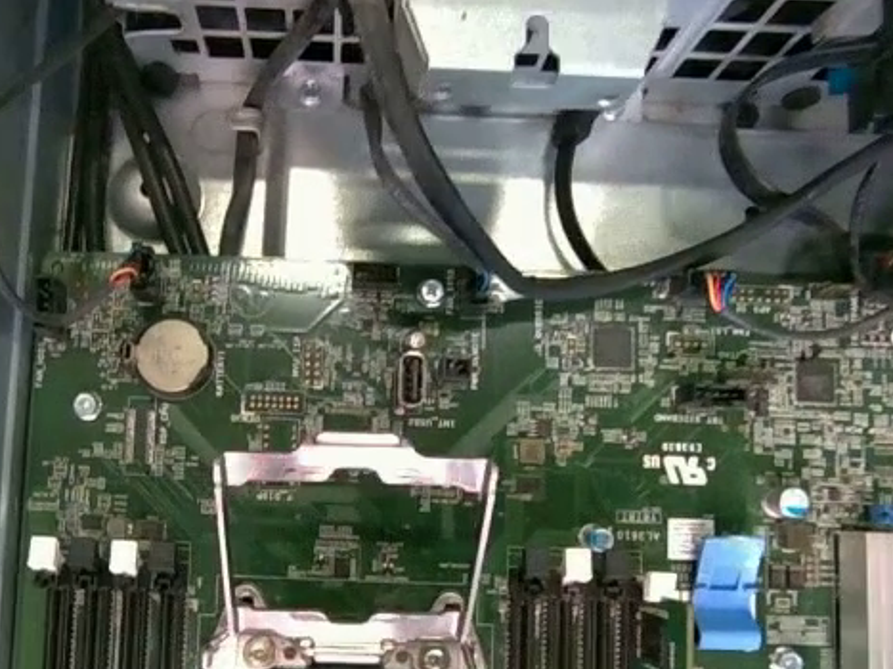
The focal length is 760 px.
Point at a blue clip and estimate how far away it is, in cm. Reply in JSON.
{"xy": [727, 570], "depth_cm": 20.3}
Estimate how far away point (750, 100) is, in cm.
23.4
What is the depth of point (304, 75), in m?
0.228
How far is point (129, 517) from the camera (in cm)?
20.8
